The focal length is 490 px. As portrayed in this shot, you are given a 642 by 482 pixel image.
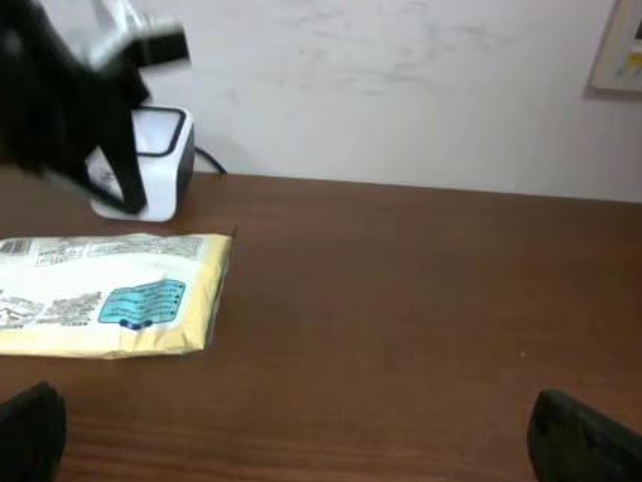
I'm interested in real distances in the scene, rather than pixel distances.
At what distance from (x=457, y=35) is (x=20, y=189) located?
520 mm

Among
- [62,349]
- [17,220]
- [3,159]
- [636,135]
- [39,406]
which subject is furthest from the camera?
[636,135]

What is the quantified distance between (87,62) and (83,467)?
22.5 cm

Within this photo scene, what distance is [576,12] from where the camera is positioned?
533mm

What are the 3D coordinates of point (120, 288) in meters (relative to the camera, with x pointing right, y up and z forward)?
(-0.145, -0.034, 0.342)

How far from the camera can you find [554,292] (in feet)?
1.479

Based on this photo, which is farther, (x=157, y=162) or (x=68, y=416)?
(x=157, y=162)

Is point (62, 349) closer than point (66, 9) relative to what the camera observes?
Yes

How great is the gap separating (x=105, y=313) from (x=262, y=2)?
37.5cm

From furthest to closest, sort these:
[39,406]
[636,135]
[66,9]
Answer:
[636,135]
[66,9]
[39,406]

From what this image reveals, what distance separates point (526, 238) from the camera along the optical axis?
0.536 meters

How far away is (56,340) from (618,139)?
64.6cm

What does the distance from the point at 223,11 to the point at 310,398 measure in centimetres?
42.1

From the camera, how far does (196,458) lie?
269 millimetres

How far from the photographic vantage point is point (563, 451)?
86 millimetres

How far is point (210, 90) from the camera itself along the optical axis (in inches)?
22.24

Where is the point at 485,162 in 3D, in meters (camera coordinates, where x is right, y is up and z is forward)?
(0.206, 0.099, 0.621)

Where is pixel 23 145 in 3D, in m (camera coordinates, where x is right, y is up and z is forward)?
(-0.162, 0.052, 0.253)

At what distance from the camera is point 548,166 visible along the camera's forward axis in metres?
0.627

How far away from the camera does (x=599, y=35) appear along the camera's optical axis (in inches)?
21.49

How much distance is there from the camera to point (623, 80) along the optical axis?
568 millimetres

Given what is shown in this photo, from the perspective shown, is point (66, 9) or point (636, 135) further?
point (636, 135)

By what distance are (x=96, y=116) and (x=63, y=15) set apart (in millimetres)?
357
